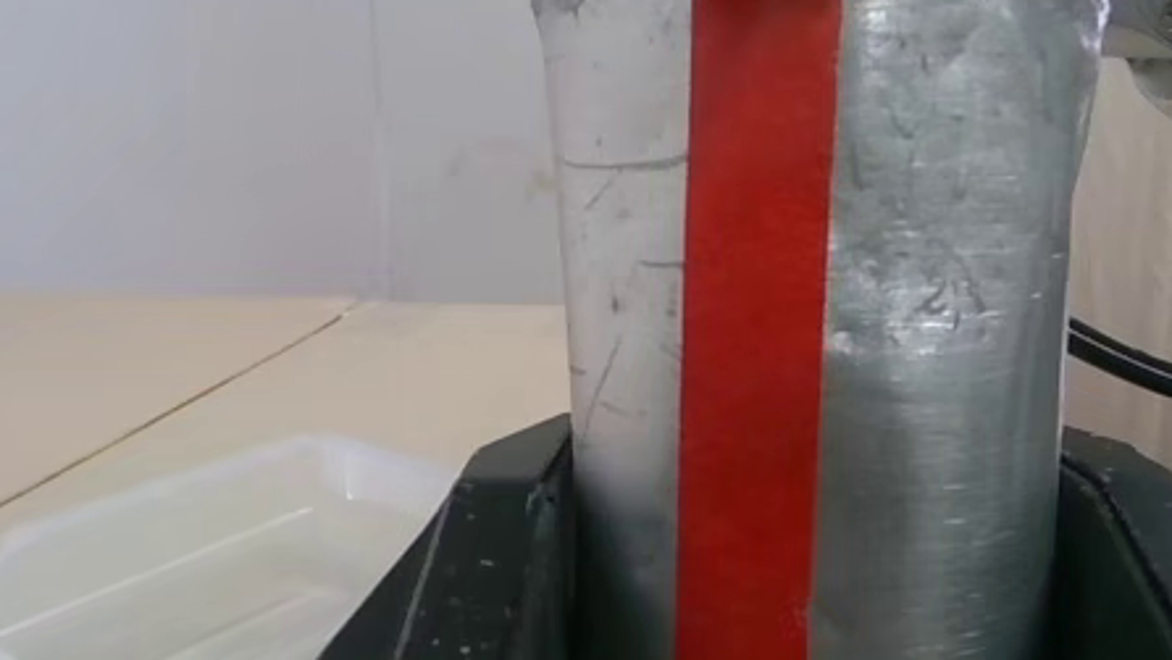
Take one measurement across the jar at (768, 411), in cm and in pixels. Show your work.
Physical size ≈ 3.6 cm
Edge pixels: (574, 411), (1057, 411)
Size in the image = 1057 - 574 = 483 px
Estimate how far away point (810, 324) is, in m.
0.07
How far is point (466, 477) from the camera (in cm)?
8.2
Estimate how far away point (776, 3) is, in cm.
6.5
